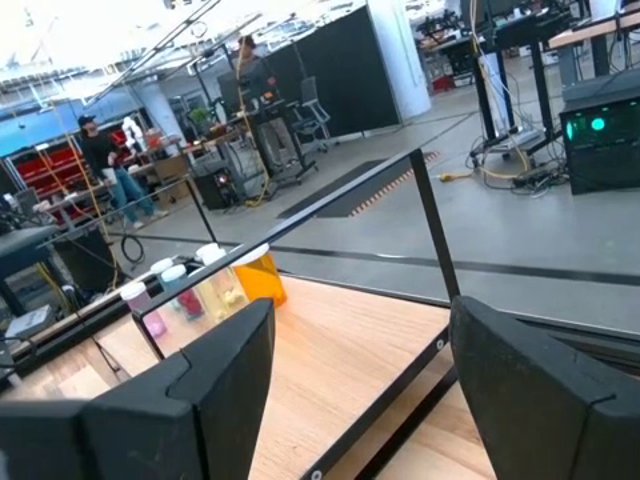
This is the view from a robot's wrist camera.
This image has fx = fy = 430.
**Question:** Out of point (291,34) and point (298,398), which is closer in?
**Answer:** Point (298,398).

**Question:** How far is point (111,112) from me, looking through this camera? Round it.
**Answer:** 447cm.

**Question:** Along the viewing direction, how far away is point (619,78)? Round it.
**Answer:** 214cm.

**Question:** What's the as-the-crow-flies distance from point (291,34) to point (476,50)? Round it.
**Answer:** 252cm.

